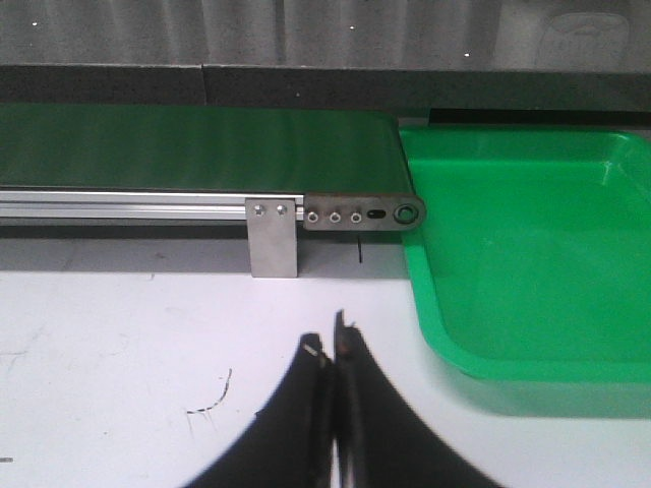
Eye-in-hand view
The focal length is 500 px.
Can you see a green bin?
Yes
